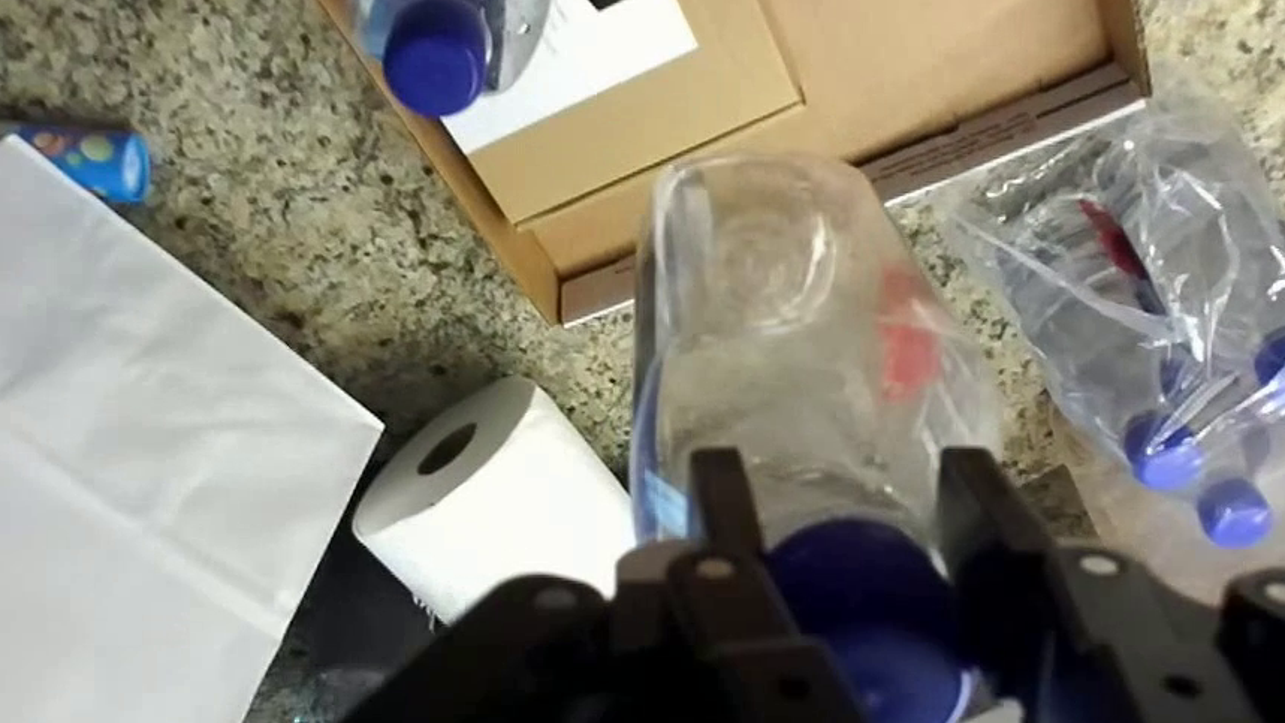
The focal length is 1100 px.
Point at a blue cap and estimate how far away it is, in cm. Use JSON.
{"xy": [436, 41], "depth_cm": 31.7}
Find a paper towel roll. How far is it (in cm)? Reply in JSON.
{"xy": [495, 505], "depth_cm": 59.9}
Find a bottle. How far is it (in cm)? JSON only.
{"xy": [807, 355], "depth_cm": 18.9}
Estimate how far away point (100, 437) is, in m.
0.475
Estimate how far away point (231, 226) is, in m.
0.602
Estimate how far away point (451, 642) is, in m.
0.112
